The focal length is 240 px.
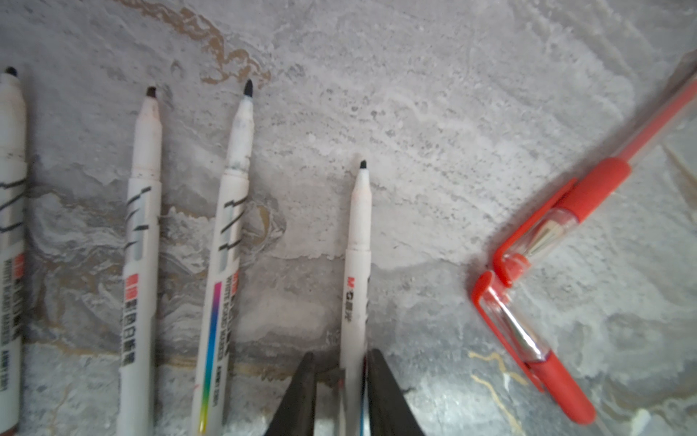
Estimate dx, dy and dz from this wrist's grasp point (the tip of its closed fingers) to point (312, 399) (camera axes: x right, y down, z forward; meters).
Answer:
(-0.008, 0.001, -0.016)

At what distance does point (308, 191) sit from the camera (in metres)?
0.100

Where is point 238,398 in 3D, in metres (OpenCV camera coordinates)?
(-0.041, 0.065, 0.098)

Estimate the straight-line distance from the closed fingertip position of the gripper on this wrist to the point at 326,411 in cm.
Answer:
2.2

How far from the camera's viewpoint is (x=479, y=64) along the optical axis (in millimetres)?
104

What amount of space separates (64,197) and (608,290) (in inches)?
8.97

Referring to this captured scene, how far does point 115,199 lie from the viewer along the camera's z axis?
0.097 meters

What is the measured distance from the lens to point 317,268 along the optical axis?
10.0 centimetres

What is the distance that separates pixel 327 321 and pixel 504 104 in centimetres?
11.4

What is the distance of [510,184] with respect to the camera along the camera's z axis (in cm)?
10.4

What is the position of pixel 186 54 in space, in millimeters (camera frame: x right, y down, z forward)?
(-62, -64, 99)

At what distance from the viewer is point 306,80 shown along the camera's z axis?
0.330 ft

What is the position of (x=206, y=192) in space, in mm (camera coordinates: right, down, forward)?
(-54, -12, 98)

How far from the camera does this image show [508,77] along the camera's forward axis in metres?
0.104

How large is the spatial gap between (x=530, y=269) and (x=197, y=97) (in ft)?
0.504

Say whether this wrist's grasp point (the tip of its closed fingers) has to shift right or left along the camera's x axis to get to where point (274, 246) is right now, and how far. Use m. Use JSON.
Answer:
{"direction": "left", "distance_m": 0.026}

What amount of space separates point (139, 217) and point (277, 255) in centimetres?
5.0

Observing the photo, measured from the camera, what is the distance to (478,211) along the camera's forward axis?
4.06 inches

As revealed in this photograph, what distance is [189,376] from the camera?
0.098 m

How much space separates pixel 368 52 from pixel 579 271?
12.5 cm

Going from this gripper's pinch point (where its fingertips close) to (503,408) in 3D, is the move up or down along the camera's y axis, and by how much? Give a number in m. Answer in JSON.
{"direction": "down", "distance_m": 0.021}

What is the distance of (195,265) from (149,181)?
34 mm
